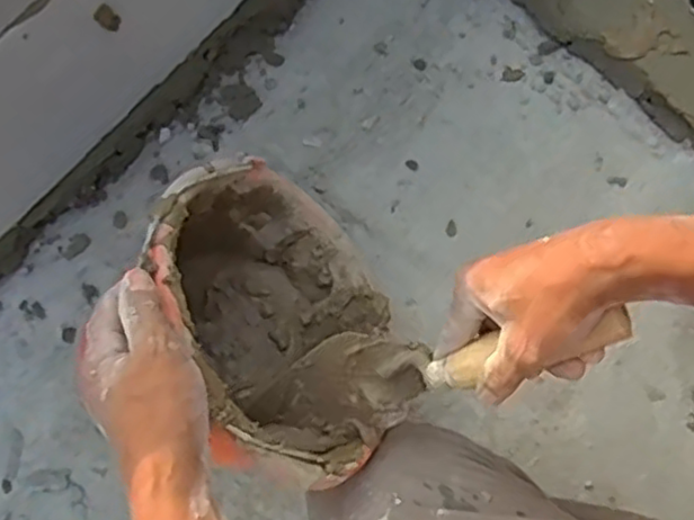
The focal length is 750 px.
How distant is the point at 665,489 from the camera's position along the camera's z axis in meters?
0.668

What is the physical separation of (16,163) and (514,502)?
0.522m

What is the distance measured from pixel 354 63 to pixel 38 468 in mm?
495

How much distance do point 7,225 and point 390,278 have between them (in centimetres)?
35.9

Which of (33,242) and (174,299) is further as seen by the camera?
(33,242)

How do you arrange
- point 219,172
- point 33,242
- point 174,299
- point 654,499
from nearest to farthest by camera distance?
point 174,299, point 219,172, point 654,499, point 33,242

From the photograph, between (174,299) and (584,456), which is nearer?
(174,299)

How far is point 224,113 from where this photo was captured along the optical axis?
76.3cm

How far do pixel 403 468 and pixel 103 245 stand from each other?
36.9cm

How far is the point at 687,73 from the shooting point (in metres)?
0.716

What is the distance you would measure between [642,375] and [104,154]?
1.826 ft

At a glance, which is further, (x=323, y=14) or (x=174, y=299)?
(x=323, y=14)

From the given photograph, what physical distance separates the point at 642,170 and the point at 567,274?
0.384 metres

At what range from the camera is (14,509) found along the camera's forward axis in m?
0.691

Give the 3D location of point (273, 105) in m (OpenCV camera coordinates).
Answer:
(-0.075, -0.158, 0.768)

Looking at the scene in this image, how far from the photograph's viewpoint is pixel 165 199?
1.651 ft

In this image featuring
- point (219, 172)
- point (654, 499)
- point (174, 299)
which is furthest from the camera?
point (654, 499)

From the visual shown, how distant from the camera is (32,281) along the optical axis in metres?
0.733

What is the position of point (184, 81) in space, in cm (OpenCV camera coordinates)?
(-16.1, -17.7, 75.1)

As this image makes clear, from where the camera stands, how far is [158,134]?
0.752 m

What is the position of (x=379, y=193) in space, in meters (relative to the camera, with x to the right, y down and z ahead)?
(0.032, -0.067, 0.744)

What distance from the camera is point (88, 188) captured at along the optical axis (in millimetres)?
735

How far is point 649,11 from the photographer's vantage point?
2.389 ft
